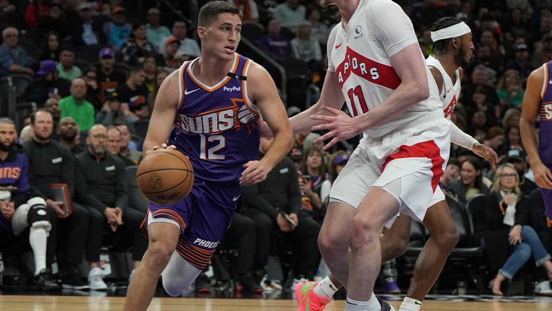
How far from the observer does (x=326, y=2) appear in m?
4.88

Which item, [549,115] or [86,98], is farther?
[86,98]

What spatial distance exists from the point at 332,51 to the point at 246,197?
5.24 metres

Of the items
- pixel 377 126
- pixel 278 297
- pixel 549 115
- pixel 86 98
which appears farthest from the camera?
pixel 86 98

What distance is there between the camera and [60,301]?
817 cm

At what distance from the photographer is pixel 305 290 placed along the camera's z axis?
547cm

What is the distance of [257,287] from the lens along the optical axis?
9732 mm

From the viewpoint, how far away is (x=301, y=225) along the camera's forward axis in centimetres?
1031

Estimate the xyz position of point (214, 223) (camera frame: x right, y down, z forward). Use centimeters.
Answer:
(-33, 36, 515)

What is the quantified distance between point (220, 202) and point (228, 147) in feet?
0.99

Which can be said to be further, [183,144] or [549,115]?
[549,115]

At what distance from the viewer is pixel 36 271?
9362 millimetres

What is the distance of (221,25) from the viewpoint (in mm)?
5006

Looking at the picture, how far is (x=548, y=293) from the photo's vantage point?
409 inches

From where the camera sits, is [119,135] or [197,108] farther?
[119,135]

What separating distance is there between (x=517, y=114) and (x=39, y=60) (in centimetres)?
653

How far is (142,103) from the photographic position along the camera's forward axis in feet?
40.4

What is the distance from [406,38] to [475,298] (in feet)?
18.4

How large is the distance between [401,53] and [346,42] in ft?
1.17

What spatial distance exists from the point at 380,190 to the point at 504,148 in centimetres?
820

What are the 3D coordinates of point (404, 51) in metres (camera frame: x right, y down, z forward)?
(0.64, -0.51, 4.69)

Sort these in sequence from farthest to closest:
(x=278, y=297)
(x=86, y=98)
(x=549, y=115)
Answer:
(x=86, y=98)
(x=278, y=297)
(x=549, y=115)

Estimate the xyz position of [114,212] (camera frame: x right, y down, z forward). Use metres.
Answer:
(-1.67, 0.59, 9.93)
